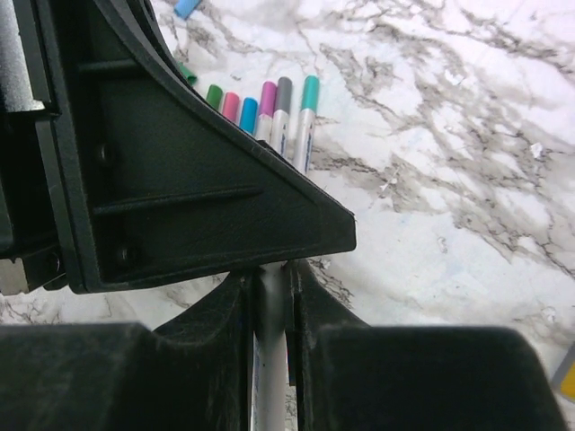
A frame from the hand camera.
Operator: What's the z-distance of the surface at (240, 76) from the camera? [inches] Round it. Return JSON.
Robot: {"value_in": 12}
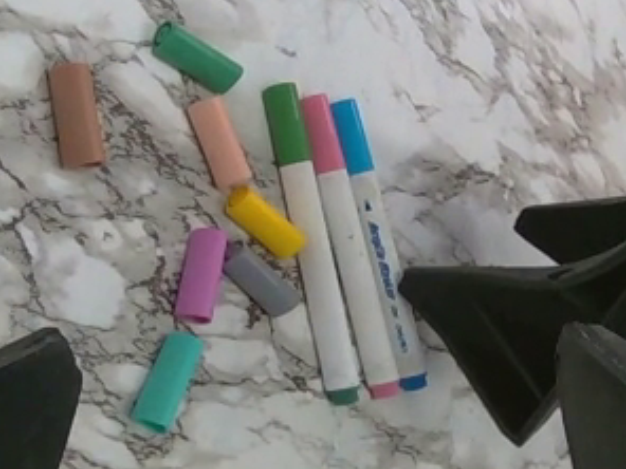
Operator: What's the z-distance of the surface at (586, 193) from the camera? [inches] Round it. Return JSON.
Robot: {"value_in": 20}
